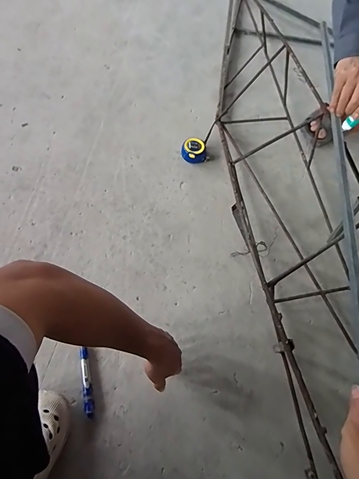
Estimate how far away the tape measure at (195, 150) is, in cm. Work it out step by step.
Edges: (180, 151), (206, 151)
True size parallel to the image plane ≈ 7.5 cm
Size in pixels = 206 − 180 = 26 px
Focal length ≈ 310 px
Distance = focal length × true size ÷ size in pixels = 310 × 7.5 ÷ 26 = 89.4 cm
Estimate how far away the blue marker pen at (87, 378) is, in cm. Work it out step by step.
Edges: (83, 346), (90, 419)
True size parallel to the image plane ≈ 14.8 cm
Size in pixels = √((90 − 83)² + (419 − 346)²) = 73 px
Distance = focal length × true size ÷ size in pixels = 310 × 14.8 ÷ 73 = 62.8 cm
